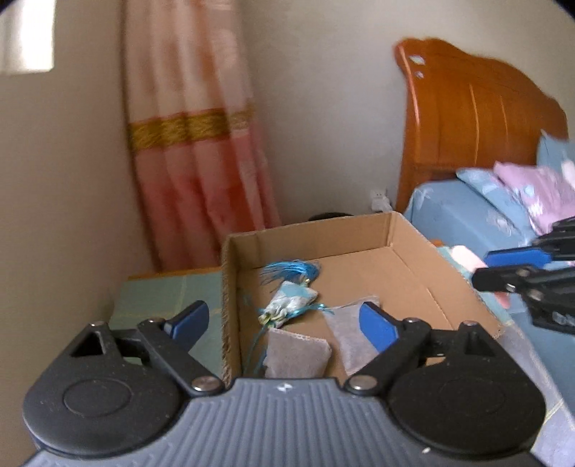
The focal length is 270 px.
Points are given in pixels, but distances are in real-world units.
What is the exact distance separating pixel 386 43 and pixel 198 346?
116.9 centimetres

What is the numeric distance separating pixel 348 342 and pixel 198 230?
476 millimetres

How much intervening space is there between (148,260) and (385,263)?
1.712 ft

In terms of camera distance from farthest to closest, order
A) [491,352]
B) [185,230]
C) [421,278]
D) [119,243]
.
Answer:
1. [185,230]
2. [119,243]
3. [421,278]
4. [491,352]

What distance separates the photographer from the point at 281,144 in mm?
972

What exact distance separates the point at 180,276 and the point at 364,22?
3.549ft

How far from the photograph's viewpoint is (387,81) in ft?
2.912

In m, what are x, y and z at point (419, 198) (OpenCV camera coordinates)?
(0.515, -0.167, 0.926)

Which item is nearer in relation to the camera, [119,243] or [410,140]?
[119,243]

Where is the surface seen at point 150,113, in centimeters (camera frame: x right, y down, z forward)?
(-29.3, -27.9, 47.9)

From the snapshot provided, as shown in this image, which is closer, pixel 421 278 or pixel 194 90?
pixel 421 278

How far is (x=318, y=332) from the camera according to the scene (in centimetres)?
27.3

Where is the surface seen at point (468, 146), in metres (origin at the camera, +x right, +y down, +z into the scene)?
(0.786, -0.412, 0.902)

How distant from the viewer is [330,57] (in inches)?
32.28

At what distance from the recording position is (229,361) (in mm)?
190

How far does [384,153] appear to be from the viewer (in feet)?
3.492

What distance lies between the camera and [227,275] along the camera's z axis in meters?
0.281

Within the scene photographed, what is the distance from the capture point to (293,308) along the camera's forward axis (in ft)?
0.937

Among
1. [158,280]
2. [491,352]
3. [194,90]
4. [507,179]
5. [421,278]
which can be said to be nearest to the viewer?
[491,352]

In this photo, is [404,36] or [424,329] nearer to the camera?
[424,329]

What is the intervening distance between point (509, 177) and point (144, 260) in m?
1.186

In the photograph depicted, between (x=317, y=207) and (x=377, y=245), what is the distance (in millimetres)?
759

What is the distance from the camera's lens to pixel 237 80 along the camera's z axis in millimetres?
536
